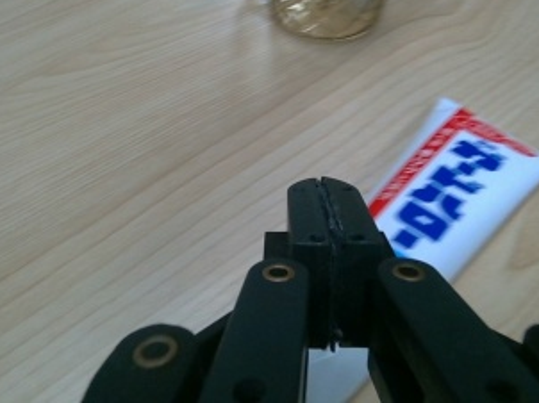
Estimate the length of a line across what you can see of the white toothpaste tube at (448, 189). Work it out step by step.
Physical span ≈ 5.1 cm
Endpoints: (403, 157), (498, 224)
Apparent span = sqrt((498 - 403)^2 + (224 - 157)^2) = 116 px
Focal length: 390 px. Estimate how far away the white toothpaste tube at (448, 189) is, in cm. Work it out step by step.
Depth = focal length * physical span / apparent span = 390 * 5.1 / 116 = 17.1 cm
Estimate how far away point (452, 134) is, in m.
0.192
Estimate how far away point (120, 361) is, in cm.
5.5
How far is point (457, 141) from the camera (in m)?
0.190
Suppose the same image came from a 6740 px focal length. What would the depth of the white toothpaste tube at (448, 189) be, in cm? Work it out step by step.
Depth = focal length * physical span / apparent span = 6740 * 5.1 / 116 = 296.3 cm
